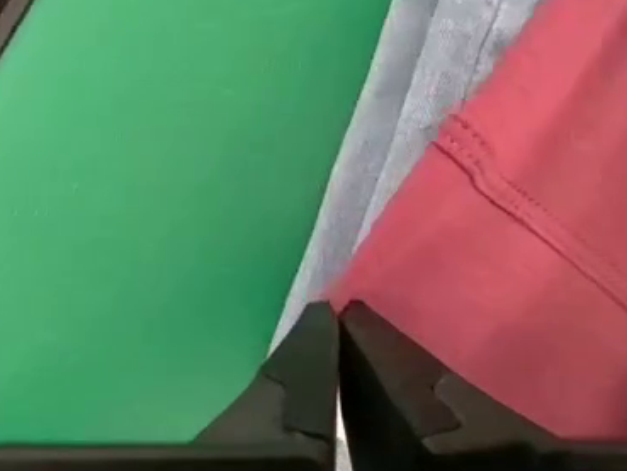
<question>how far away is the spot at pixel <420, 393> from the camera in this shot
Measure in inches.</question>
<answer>3</answer>
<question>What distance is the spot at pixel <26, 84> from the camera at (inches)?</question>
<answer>8</answer>
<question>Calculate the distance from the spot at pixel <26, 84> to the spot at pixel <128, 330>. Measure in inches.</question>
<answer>4</answer>
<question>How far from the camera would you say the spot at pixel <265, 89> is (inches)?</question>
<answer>8</answer>
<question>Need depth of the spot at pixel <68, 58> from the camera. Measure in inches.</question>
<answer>8</answer>
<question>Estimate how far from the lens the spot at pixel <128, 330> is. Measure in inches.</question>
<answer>8</answer>
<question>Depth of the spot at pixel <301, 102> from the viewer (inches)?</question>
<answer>8</answer>
